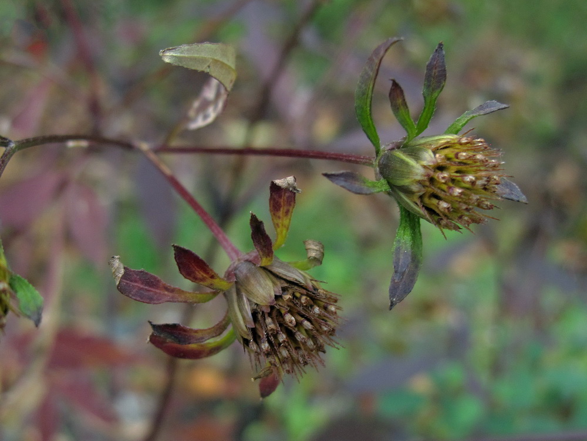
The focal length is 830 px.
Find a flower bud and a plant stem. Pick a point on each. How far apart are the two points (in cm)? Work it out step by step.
Flower bud: pixel (444, 178), depth ≈ 10.7 cm
Plant stem: pixel (274, 153), depth ≈ 10.9 cm
Offset in the image plane ≈ 2.2 cm
Depth offset = 10.9 − 10.7 = 0.2 cm
Distance = √(offset in the image plane² + depth offset²) = √(2.2² + 0.2²) = 2.2 cm
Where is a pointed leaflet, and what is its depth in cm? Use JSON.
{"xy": [367, 91], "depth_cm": 10.4}
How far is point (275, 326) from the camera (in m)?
0.106
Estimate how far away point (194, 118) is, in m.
0.124
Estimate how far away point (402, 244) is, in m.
0.104
